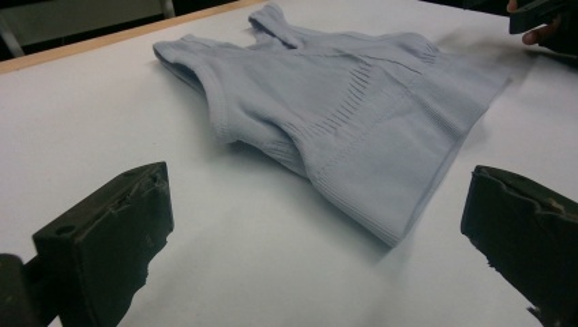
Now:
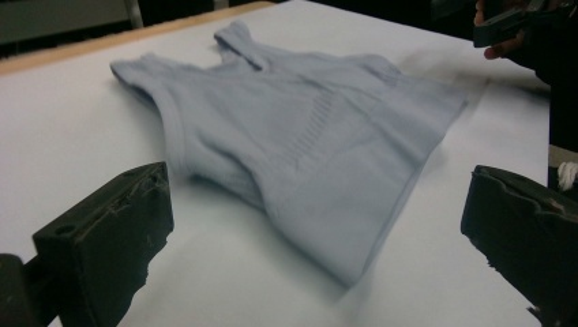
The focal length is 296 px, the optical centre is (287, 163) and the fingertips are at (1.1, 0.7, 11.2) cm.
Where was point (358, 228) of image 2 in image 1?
[398, 194]
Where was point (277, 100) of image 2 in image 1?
[314, 73]
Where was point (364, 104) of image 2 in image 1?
[403, 77]
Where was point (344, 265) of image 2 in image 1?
[385, 227]
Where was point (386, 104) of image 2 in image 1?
[426, 76]
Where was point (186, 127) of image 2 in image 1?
[228, 97]
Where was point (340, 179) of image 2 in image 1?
[379, 147]
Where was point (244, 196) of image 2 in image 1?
[284, 162]
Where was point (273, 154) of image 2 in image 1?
[312, 122]
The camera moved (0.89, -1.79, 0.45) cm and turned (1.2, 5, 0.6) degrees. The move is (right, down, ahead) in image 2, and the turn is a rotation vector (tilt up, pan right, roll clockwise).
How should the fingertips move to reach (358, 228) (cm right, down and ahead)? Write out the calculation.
Same point in image 1: (398, 194)
Lens distortion: small
With the camera's turn undone = (398, 194) rotated by (-1.2, -5, -0.6) degrees = (370, 198)
Shift in y = 198 − 228 = -30 px
Pixels from centre = 198 − 163 = 35 px
Depth = (focal length × move down − pixels from centre × move ahead) ÷ shift = (296 × (-1.79) − 35 × 0.45) ÷ (-30) = (-529.84 − 15.75) ÷ (-30) = -545.59 ÷ (-30) = 18.2 cm
Right of the camera = (x − centre x) × depth ÷ focal length = (358 − 287) × 18.2 ÷ 296 = 4.4 cm
Down from the camera = (y − centre y) × depth ÷ focal length = (228 − 163) × 18.2 ÷ 296 = 4.0 cm
Offset = (right, down, depth) − fingertips = (4.4, 4.0, 18.2) − (1.1, 0.7, 11.2) = (3.3, 3.3, 7.0) cm
Between the fingers? no
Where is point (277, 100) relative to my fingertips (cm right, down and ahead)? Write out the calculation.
Same point in image 1: (314, 73)
Lens distortion: small
With the camera's turn undone = (314, 73) rotated by (-1.2, -5, -0.6) degrees = (287, 80)
Shift in y = 80 − 100 = -20 px
Pixels from centre = 80 − 163 = -83 px
Depth = (focal length × move down − pixels from centre × move ahead) ÷ shift = (296 × (-1.79) − (-83) × 0.45) ÷ (-20) = (-529.84 − (-37.35)) ÷ (-20) = -492.49 ÷ (-20) = 24.6 cm
Right of the camera = (x − centre x) × depth ÷ focal length = (277 − 287) × 24.6 ÷ 296 = -0.8 cm
Down from the camera = (y − centre y) × depth ÷ focal length = (100 − 163) × 24.6 ÷ 296 = -5.2 cm
Offset = (right, down, depth) − fingertips = (-0.8, -5.2, 24.6) − (1.1, 0.7, 11.2) = (-1.9, -5.9, 13.4) cm
Between the fingers? no
